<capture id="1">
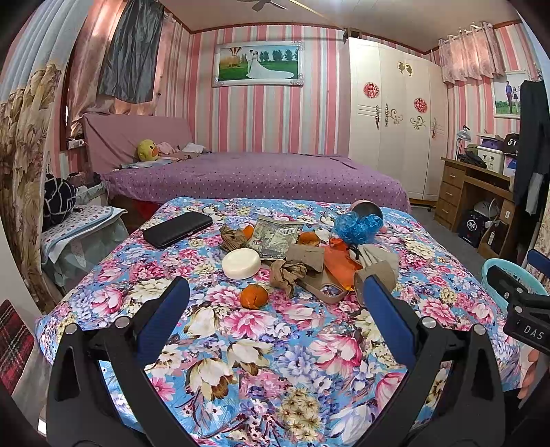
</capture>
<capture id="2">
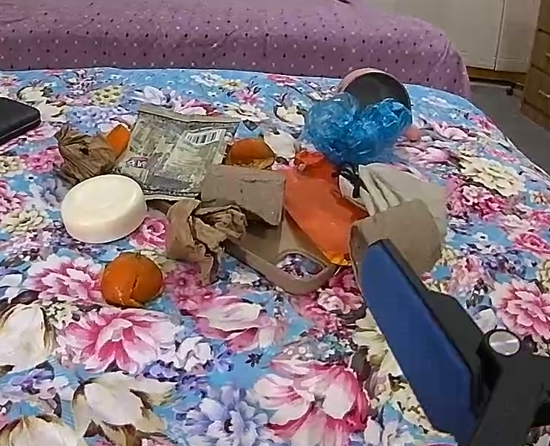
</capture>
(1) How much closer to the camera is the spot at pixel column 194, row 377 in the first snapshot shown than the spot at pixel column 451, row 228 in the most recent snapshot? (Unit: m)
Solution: 0.211
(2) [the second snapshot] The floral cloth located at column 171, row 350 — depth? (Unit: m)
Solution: 0.224
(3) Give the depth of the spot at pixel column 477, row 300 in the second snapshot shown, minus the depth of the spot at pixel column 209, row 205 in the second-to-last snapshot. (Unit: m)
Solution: -0.274
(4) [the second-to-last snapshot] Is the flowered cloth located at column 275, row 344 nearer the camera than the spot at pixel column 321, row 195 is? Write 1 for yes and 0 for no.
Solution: 1
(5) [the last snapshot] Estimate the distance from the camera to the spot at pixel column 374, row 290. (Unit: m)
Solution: 0.118
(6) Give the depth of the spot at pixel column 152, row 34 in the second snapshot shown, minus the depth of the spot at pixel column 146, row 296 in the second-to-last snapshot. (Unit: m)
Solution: 0.790
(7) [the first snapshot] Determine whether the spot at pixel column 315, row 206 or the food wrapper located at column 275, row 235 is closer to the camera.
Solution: food wrapper located at column 275, row 235
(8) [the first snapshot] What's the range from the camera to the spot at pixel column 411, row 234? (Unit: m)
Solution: 0.433
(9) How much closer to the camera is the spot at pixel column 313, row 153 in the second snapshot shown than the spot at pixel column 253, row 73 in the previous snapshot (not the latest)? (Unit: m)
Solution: 2.154
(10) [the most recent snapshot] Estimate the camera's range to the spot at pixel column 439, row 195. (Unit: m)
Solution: 0.366
